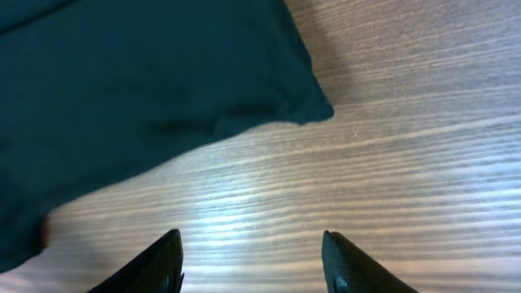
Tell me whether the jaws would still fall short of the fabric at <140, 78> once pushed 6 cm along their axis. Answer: yes
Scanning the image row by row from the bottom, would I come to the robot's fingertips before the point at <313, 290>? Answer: no
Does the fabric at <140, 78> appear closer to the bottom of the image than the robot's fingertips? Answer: no
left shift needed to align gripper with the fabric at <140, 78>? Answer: yes
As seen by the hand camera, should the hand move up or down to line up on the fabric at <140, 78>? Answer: up
